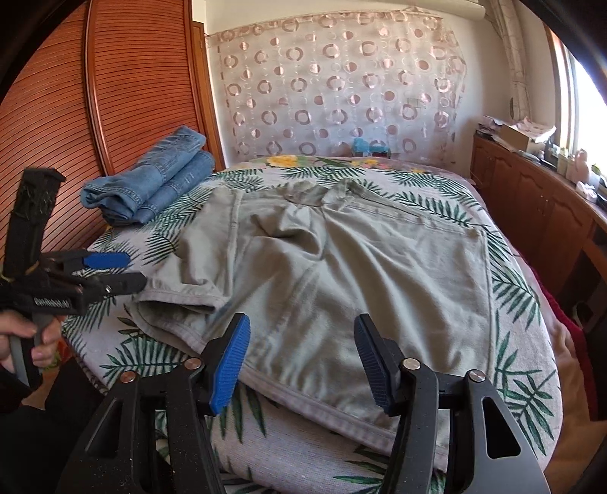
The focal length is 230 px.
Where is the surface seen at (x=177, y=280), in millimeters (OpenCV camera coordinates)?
(-91, 14, 157)

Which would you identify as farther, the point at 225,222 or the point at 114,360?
the point at 225,222

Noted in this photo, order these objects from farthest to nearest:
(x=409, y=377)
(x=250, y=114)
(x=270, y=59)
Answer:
1. (x=250, y=114)
2. (x=270, y=59)
3. (x=409, y=377)

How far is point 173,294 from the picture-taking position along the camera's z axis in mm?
139

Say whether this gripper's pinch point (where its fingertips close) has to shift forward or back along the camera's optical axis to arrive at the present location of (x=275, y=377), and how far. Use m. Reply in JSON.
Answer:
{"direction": "back", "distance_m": 0.027}

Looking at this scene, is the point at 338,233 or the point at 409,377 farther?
the point at 338,233

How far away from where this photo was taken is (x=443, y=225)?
0.191m

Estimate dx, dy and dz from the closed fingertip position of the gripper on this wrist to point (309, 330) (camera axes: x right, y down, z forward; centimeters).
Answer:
(0.3, 0.0, -0.8)

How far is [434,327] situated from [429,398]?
0.066 m

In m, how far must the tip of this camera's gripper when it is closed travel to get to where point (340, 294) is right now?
0.028

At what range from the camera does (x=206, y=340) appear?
12.2 centimetres

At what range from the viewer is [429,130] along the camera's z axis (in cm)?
150.7

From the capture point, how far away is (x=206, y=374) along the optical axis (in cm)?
6.9

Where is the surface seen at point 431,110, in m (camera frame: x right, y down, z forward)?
(1.038, -1.211, 1.398)

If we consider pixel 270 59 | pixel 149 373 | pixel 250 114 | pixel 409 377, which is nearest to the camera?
pixel 409 377

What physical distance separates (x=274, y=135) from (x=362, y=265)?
2.141 meters

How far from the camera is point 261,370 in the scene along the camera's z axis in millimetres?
105

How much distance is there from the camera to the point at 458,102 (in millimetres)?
1273

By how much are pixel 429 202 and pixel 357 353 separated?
0.208 meters

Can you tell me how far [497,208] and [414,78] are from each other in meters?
1.183

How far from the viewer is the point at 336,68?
1.430 meters

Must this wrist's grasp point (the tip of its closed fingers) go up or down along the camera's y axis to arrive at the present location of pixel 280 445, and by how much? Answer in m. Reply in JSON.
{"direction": "down", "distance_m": 0.043}

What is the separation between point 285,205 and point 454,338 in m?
0.197

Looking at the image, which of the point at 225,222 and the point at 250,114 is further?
the point at 250,114

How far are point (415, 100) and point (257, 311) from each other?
205.5 centimetres

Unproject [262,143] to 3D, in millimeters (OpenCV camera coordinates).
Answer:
(-370, -1107, 2016)

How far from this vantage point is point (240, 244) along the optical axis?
0.193 m
